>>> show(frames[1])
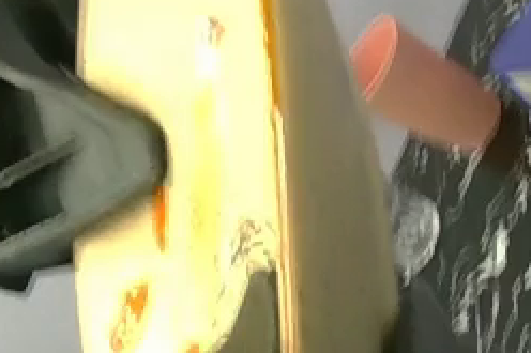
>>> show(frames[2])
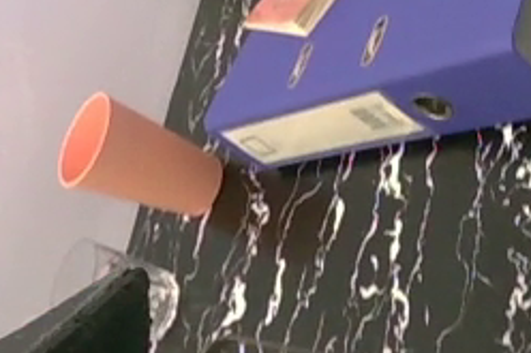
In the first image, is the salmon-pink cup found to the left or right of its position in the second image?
right
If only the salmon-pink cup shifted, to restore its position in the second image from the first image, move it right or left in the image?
left
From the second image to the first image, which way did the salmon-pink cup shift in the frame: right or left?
right
